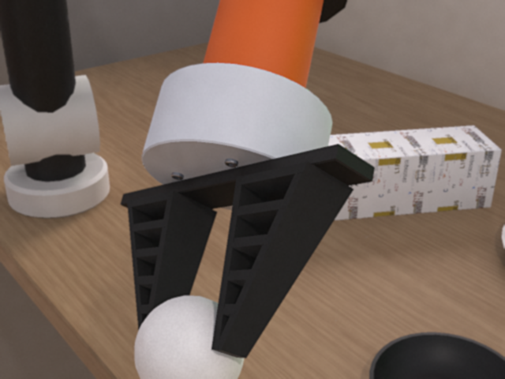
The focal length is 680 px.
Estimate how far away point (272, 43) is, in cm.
27.0
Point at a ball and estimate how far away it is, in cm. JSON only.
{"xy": [182, 343], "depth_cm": 23.0}
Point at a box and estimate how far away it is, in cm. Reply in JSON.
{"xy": [421, 171], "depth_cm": 73.0}
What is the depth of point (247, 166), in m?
0.250
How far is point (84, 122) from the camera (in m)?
0.722
